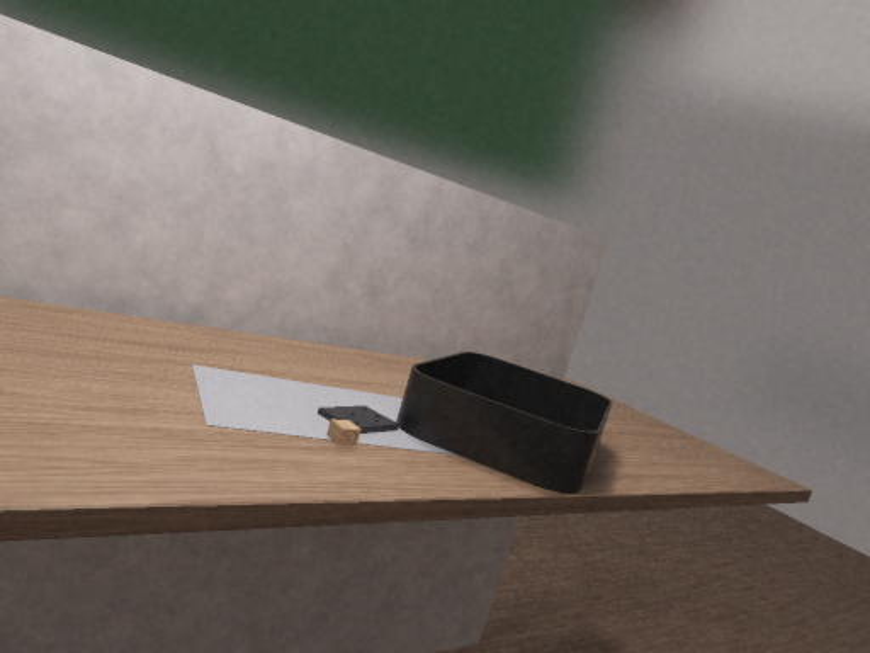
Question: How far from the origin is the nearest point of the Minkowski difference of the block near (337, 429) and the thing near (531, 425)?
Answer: 11.5 centimetres

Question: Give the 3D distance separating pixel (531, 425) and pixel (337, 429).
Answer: 25.9 centimetres

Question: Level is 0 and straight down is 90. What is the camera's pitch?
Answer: 7°

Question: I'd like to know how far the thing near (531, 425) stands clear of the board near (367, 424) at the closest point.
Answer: 0.8 centimetres

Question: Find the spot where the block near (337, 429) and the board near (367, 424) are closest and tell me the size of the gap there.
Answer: 1.4 centimetres

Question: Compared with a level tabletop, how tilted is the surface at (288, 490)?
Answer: 0°

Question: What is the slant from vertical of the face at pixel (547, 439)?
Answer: 0°

